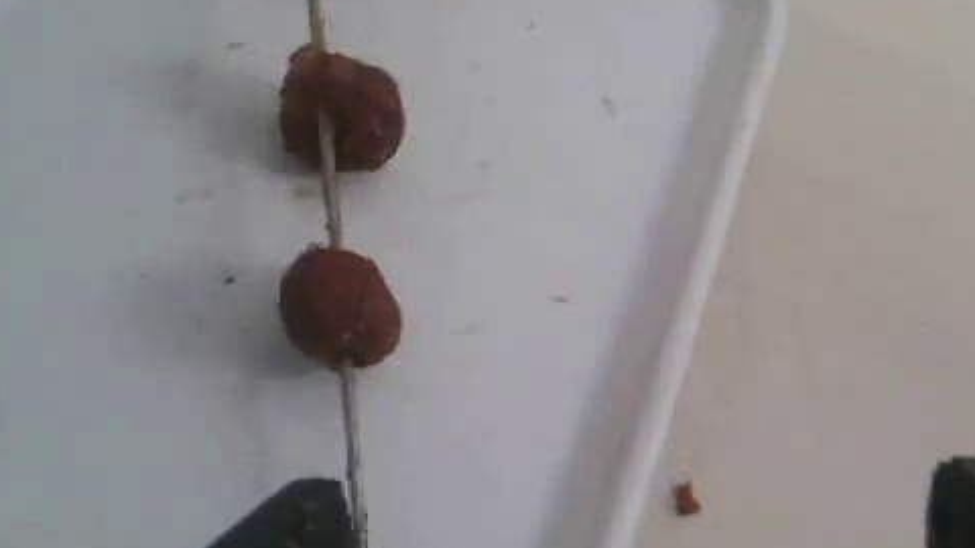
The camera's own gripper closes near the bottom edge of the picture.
[request] Robot self-check: advance 30 centimeters in gripper direction; still short of the white tray located at (547, 120)?
(a) Yes (b) No
[reply] b
[request] Relative to where the hand is now, is the white tray located at (547, 120) left or right?
(a) left (b) right
[reply] a
[request] on the wrist cam picture how far up or down is the white tray located at (547, 120) from where the fingers aim
[reply] 1.5 centimeters up
